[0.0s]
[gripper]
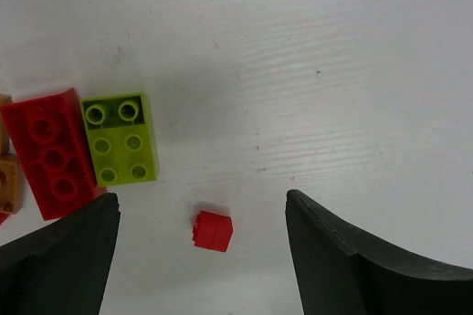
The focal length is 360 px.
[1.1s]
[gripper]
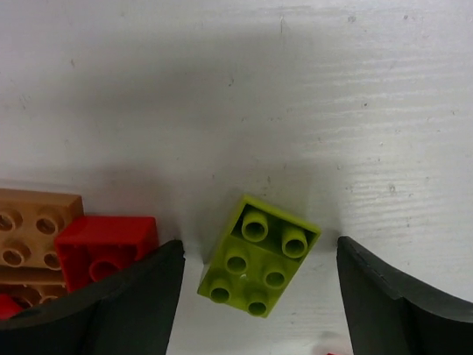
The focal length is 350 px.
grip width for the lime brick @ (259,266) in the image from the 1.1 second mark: 3.1 cm
